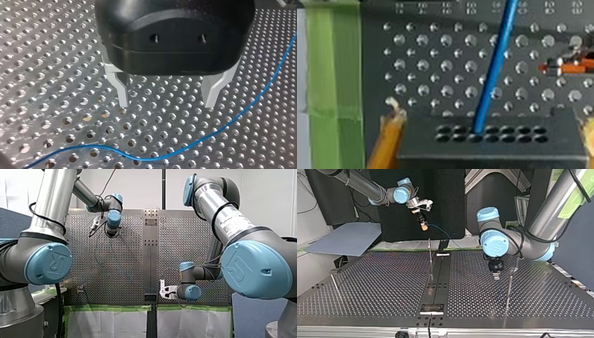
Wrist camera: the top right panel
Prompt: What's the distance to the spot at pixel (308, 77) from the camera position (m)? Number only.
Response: 0.454

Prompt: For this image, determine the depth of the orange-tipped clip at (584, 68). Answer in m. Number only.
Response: 0.222

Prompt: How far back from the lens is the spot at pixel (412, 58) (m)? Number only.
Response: 0.419

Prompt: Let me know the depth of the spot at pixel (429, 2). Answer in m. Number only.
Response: 0.406

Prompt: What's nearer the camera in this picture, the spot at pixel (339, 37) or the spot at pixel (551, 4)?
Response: spot at pixel (551, 4)

